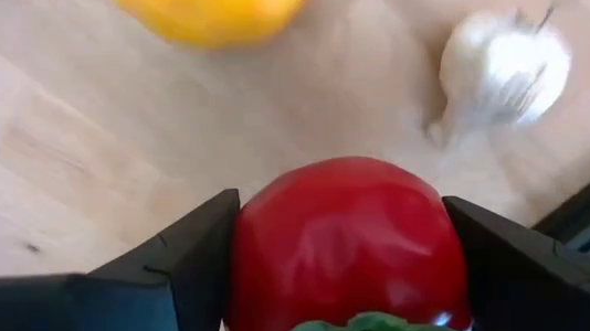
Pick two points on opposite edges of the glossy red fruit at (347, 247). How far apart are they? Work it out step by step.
Actual size ≈ 5.5 cm
Opposite edges: (232, 256), (457, 239)
Size in the image = √((457 - 232)² + (256 - 239)²) = 226 px
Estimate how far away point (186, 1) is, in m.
0.105
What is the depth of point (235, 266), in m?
0.088
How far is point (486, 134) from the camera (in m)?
0.171
